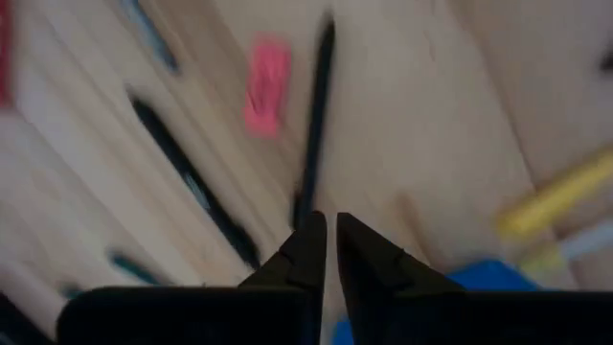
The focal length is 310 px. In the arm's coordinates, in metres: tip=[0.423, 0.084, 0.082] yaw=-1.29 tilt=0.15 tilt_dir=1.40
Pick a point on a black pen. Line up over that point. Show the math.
Black pen: pixel (237, 236)
Going straight down, the gripper lands at: (344, 166)
Gap right in the picture: about -0.070 m
Gap up in the picture: about -0.048 m
Picture right, in the arm's axes = (cos(yaw), sin(yaw)) = (cos(-1.29), sin(-1.29)) = (0.277, -0.961)
Picture up, in the arm's axes = (-sin(yaw), cos(yaw)) = (0.961, 0.277)
Move = gap right * picture right + gap up * picture up = -0.070 * (0.277, -0.961) + (-0.048) * (0.961, 0.277) = (-0.066, 0.054) m
New position = tip + move = (0.423, 0.084) + (-0.066, 0.054) = (0.357, 0.138) m
Distance to move = sqrt((-0.066)^2 + 0.054^2) = 0.085 m
Already lined up (within 0.02 m)? 0.085 >= 0.02, so no
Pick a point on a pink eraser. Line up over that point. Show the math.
Pink eraser: pixel (269, 76)
Going straight down, the gripper lands at: (344, 166)
Gap right in the picture: about -0.043 m
Gap up in the picture: about 0.054 m
Picture right, in the arm's axes = (cos(yaw), sin(yaw)) = (cos(-1.29), sin(-1.29)) = (0.277, -0.961)
Picture up, in the arm's axes = (-sin(yaw), cos(yaw)) = (0.961, 0.277)
Move = gap right * picture right + gap up * picture up = -0.043 * (0.277, -0.961) + 0.054 * (0.961, 0.277) = (0.040, 0.056) m
New position = tip + move = (0.423, 0.084) + (0.040, 0.056) = (0.463, 0.140) m
Distance to move = sqrt(0.040^2 + 0.056^2) = 0.069 m
Already lined up (within 0.02 m)? 0.069 >= 0.02, so no
